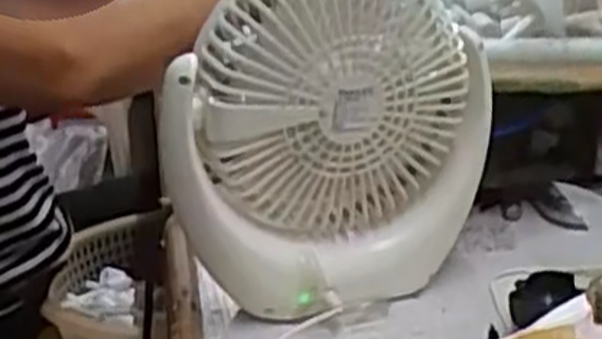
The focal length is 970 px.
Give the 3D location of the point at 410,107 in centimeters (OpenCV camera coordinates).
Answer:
(6.6, -3.7, 57.9)

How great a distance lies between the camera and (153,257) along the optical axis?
1.108 meters

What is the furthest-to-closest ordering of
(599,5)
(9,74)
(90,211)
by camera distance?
(90,211) > (9,74) > (599,5)

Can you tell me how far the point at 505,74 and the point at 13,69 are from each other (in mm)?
393

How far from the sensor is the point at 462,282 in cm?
63.6

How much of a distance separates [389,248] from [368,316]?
0.151 feet

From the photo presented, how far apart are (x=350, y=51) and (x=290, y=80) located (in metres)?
0.040

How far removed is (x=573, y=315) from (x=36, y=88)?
504 millimetres

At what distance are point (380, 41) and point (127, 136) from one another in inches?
67.98

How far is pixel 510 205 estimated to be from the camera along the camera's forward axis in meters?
0.735

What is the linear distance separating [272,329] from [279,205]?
75mm

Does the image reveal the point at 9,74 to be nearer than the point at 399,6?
No

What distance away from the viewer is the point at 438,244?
0.618m

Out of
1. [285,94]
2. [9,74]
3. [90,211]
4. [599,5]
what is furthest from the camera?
[90,211]

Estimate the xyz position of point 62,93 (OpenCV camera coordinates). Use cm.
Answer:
(-19.2, -6.2, 78.5)

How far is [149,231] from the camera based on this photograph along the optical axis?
1.142m

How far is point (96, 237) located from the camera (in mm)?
1133

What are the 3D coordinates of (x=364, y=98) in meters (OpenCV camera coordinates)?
(0.036, -0.040, 0.552)

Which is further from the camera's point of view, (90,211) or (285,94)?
(90,211)

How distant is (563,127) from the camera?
0.929 meters

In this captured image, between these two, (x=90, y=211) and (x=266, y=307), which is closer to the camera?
(x=266, y=307)

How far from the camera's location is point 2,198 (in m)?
0.890

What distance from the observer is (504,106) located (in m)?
0.797
